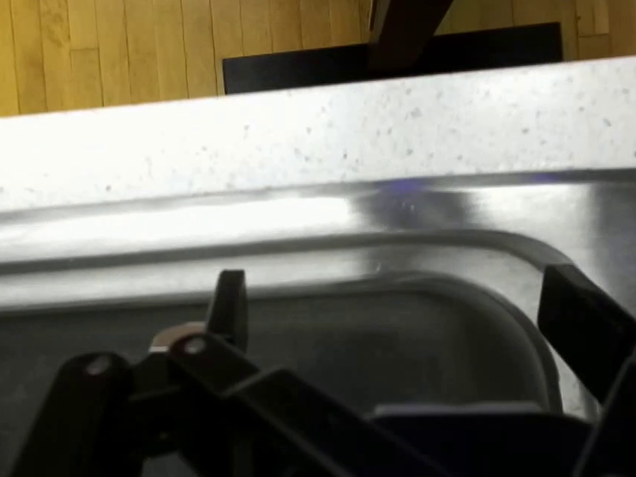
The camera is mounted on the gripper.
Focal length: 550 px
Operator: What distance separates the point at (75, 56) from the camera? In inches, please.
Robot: approximately 42.3 inches
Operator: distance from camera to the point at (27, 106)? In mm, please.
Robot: approximately 1079 millimeters
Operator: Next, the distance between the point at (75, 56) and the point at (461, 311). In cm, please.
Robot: approximately 108.8 centimeters
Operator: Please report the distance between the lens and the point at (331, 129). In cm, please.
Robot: approximately 21.7 centimeters
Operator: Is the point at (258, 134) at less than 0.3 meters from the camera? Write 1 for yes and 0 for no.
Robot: 1
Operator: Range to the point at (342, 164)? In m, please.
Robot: approximately 0.218 meters
